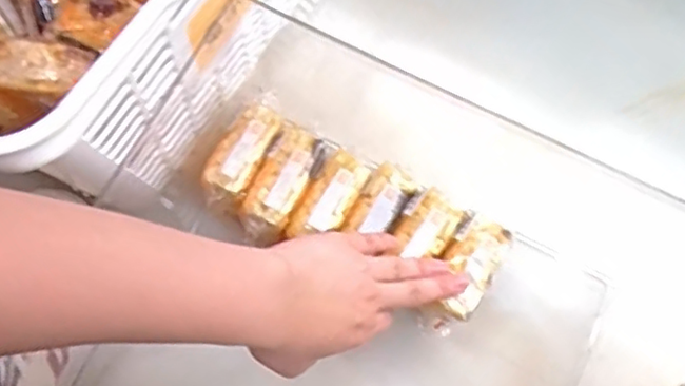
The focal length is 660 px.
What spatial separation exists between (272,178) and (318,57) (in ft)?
0.348

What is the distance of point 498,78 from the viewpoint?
65.3 centimetres

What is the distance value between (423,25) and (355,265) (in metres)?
0.306

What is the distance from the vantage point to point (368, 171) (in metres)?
0.489

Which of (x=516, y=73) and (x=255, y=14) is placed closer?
(x=255, y=14)

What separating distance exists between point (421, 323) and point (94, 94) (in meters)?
0.297

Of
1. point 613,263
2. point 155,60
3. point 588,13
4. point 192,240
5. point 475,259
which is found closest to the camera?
point 192,240

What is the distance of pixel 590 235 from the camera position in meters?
0.537

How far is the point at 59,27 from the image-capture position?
17.62 inches

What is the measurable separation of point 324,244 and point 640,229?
11.24 inches

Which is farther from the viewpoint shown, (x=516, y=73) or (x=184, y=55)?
(x=516, y=73)

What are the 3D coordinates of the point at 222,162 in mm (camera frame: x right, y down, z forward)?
(-85, -21, 473)

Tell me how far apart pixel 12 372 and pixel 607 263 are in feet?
1.403

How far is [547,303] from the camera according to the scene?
0.514 meters

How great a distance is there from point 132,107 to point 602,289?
37.2 cm

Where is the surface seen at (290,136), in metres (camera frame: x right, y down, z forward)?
(-0.038, -0.041, 0.486)

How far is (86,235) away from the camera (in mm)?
255

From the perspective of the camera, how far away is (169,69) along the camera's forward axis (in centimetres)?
38.4

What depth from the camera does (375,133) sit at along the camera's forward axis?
0.530 m

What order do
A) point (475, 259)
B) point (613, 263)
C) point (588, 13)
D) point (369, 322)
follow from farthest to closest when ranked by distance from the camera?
1. point (588, 13)
2. point (613, 263)
3. point (475, 259)
4. point (369, 322)

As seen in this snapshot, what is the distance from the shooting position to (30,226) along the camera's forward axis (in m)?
0.234

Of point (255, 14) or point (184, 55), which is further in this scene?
point (255, 14)

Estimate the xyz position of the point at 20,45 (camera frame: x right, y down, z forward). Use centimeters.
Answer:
(-20.2, -9.2, 41.7)
